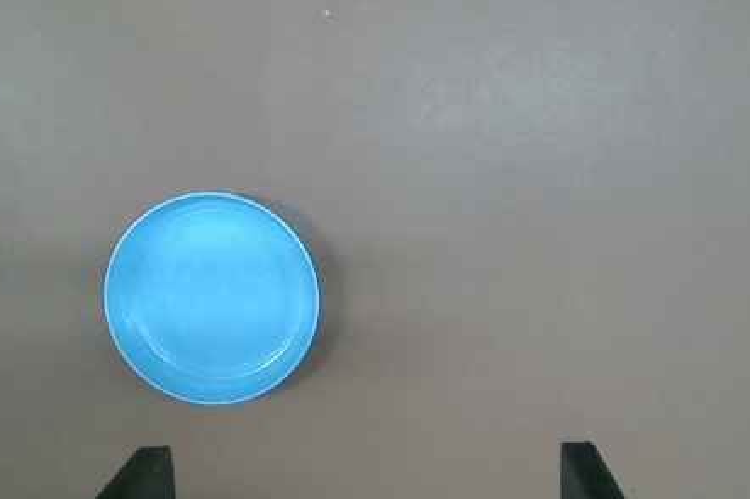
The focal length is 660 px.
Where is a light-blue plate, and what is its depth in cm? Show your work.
Pixel: (212, 291)
Endpoints: (104, 297), (318, 297)
Size in pixels = 318 - 104 = 214 px
Physical size ~ 19.7 cm
Distance = focal length * physical size / size in pixels = 660 * 19.7 / 214 = 60.8 cm
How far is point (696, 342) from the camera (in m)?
0.623
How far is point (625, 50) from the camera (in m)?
0.601
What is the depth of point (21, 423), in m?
0.630
